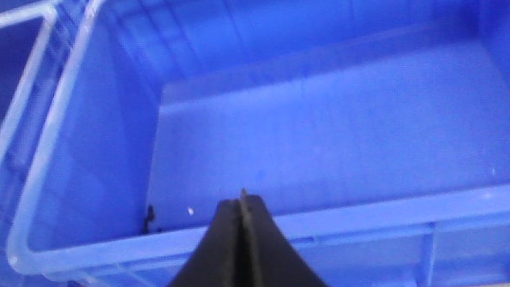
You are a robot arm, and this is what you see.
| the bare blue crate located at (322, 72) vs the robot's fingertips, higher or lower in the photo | higher |
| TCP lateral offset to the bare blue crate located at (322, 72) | 106 millimeters to the right |
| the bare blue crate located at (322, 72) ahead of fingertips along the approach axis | 416 millimeters |
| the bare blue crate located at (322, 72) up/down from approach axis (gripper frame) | 65 millimeters down |
